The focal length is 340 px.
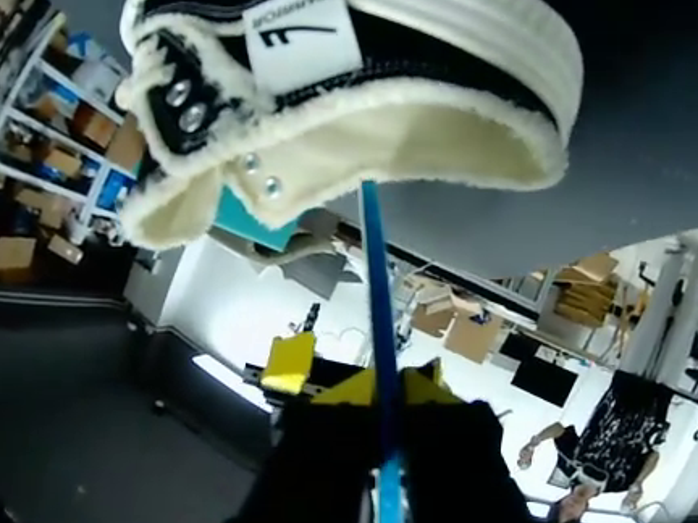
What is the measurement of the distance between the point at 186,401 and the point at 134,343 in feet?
4.31

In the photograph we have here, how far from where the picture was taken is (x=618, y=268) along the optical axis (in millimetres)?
1964

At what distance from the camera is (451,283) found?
4.579 ft

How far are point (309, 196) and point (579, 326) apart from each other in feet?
11.85

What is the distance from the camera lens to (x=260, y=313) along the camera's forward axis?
3.78 metres

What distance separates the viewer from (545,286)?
128.5 cm

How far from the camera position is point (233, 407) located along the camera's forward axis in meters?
3.68

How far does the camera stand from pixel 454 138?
138 millimetres

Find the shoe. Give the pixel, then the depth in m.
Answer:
[362,70], 0.088 m

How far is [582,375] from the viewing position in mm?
2851

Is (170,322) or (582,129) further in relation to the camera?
(170,322)

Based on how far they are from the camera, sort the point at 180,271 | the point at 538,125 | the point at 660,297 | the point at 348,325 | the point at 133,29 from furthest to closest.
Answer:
the point at 180,271 > the point at 348,325 > the point at 660,297 > the point at 133,29 > the point at 538,125

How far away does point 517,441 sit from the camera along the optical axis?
3036mm

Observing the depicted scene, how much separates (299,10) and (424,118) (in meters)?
0.08

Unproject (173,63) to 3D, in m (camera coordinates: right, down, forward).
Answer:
(-0.075, -0.079, 0.109)

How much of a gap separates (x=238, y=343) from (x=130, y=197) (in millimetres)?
4063

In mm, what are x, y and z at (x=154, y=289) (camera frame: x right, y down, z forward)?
(-2666, 417, 4077)

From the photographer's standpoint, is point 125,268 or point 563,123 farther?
point 125,268

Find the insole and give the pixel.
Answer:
(377, 296)
